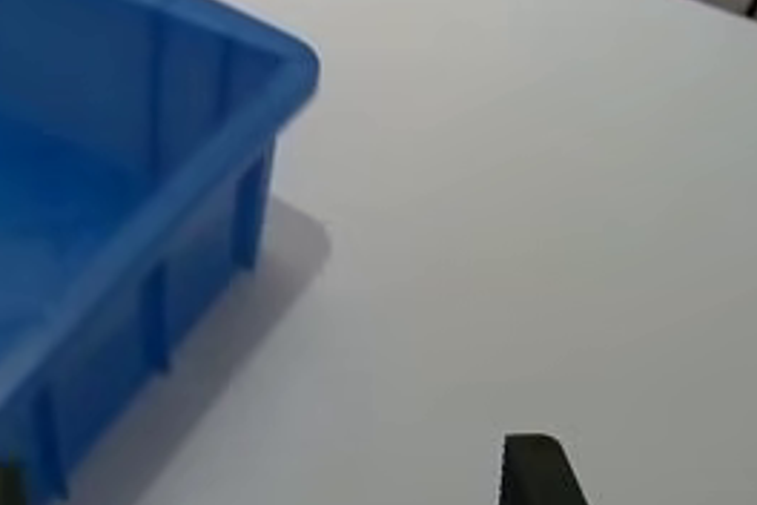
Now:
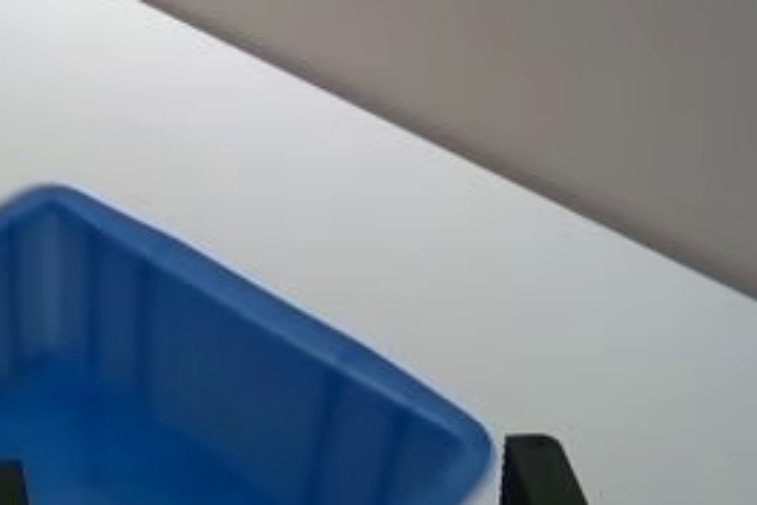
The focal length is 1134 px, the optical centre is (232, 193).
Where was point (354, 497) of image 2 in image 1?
[194, 150]
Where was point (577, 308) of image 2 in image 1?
out of view
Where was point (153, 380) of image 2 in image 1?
out of view
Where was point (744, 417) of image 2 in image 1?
[586, 65]
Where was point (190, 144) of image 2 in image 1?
out of view
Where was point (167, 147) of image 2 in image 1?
out of view
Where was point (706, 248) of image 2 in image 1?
out of view
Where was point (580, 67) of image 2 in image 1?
out of view
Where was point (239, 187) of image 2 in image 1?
out of view
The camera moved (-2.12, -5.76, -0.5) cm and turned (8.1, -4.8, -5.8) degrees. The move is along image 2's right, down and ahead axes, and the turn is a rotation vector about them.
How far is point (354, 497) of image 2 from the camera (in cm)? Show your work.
Match in image 1: (194, 150)
Lens distortion: small
Corrected for the turn = (194, 150) rotated by (-8.1, 4.8, 5.8) degrees = (286, 312)
Shift in y = 312 − 497 = -185 px
Pixels from centre = 312 − 193 = 119 px
Depth = (focal length × move down − pixels from centre × move ahead) ÷ shift = (1134 × (-5.76) − 119 × (-0.5)) ÷ (-185) = (-6531.84 − (-59.5)) ÷ (-185) = -6472.34 ÷ (-185) = 35.0 cm
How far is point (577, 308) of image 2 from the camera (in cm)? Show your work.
Match in image 1: out of view, so can't triangulate
Depth ≈ 46.8 cm
